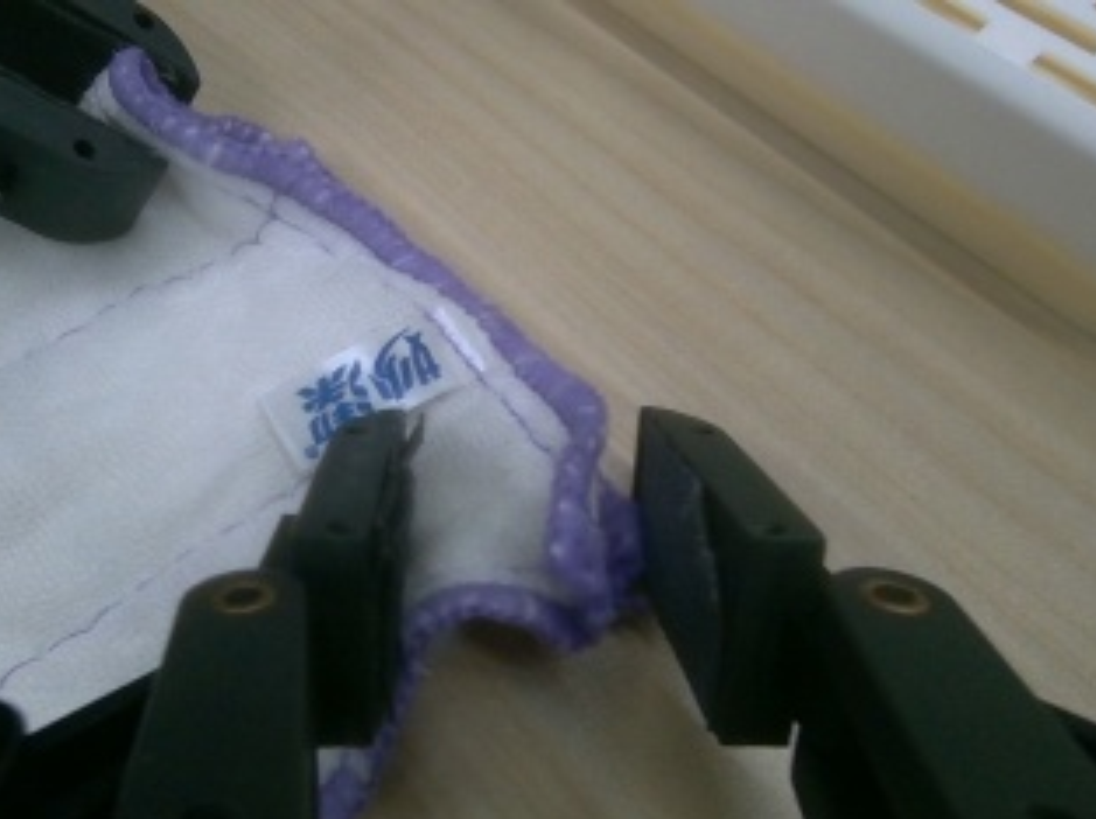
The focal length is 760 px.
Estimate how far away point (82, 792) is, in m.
0.061
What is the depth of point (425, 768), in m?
0.105
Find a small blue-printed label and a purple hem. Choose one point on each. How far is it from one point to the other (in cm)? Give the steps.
Small blue-printed label: pixel (404, 369), depth ≈ 9.7 cm
Purple hem: pixel (590, 533), depth ≈ 8.6 cm
Gap across the image ≈ 2.9 cm
Depth gap = 9.7 - 8.6 = 1.1 cm
Total distance = √(gap across the image² + depth gap²) = √(2.9² + 1.1²) = 3.1 cm
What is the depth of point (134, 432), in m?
0.100
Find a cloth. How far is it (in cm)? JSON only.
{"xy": [1, 411], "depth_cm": 10.3}
